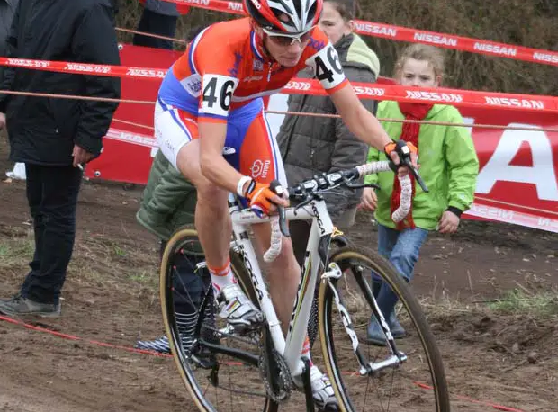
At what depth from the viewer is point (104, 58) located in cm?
1430

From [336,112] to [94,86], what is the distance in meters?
1.53

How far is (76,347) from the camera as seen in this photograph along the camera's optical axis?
13828 mm

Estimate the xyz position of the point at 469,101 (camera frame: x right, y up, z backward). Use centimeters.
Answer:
(130, 72, -1520)

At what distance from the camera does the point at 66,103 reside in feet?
46.4

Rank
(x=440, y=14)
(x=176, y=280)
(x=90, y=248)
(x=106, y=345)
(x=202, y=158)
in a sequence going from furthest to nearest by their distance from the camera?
(x=440, y=14)
(x=90, y=248)
(x=106, y=345)
(x=176, y=280)
(x=202, y=158)

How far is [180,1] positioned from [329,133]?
35.9ft

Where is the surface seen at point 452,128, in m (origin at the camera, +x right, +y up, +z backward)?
(1.08, 0.49, -13.90)

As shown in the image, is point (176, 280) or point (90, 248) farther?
point (90, 248)

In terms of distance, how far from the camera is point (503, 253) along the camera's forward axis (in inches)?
841

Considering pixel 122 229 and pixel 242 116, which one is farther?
pixel 122 229

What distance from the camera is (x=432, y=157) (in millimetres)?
13912

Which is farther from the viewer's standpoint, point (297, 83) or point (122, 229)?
point (122, 229)

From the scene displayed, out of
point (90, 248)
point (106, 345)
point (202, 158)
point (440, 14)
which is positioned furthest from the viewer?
point (440, 14)

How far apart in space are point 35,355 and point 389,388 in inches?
117

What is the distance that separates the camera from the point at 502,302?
1631 centimetres

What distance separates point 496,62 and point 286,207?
20.0m

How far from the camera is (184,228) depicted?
1107 centimetres

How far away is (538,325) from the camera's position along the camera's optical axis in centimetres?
1487

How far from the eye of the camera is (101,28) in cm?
1419

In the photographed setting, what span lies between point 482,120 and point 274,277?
1084 centimetres

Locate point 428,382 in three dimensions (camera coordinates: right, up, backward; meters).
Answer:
(0.82, -0.97, -12.16)

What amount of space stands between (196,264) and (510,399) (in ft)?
6.83
